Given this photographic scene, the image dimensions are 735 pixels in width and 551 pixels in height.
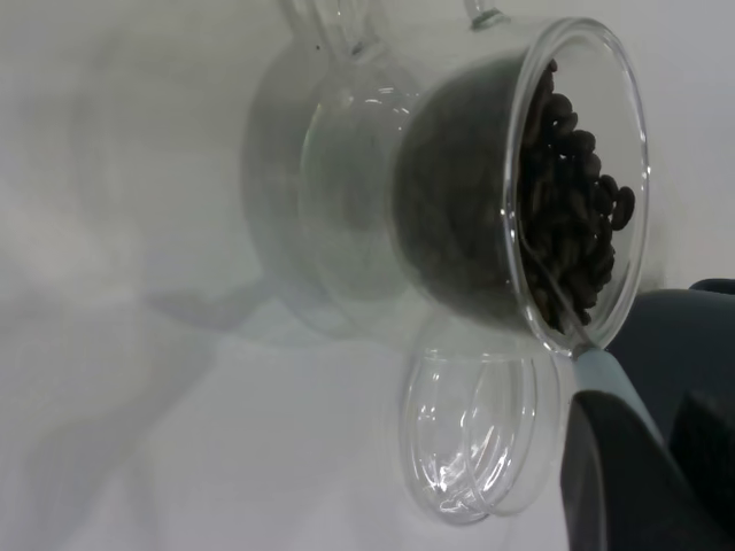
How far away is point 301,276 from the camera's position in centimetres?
22.2

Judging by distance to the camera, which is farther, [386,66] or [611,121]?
[386,66]

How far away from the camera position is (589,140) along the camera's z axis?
213 millimetres

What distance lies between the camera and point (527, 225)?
0.192 m

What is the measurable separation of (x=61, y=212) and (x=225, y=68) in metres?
0.063

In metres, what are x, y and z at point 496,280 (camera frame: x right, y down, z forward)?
(0.029, -0.001, 0.169)

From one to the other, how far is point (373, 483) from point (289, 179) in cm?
11.4

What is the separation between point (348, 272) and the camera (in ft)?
0.779

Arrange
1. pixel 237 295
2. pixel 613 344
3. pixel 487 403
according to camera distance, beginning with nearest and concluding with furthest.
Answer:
pixel 237 295 < pixel 487 403 < pixel 613 344

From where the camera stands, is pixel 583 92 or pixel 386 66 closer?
pixel 583 92

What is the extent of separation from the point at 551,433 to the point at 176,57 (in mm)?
259

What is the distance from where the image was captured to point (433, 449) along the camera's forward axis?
0.917 ft

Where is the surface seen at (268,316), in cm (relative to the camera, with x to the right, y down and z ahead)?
(-3.3, 1.0, 21.3)

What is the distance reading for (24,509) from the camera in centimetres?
16.2

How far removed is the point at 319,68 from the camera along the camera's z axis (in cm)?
22.4

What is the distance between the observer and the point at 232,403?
205mm

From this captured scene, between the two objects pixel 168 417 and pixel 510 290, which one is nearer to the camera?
pixel 510 290

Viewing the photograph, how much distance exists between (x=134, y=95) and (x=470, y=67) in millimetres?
87

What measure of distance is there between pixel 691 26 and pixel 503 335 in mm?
392

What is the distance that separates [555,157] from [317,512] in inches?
5.36

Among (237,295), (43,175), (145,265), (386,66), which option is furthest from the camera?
(386,66)

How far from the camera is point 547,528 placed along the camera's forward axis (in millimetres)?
357

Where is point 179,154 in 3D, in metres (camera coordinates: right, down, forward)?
(-0.052, -0.034, 0.188)
